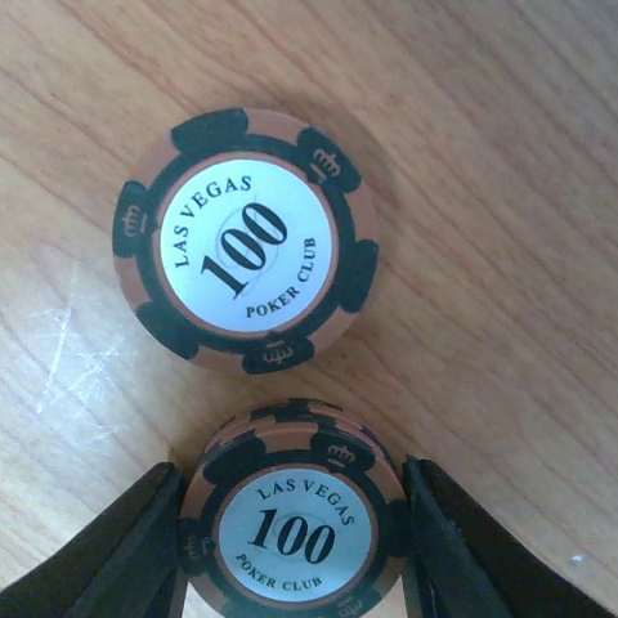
The physical width of the chip located at (245, 247) comes out to 39 millimetres.
The distance from the camera to the chip located at (245, 247) is 76 millimetres.
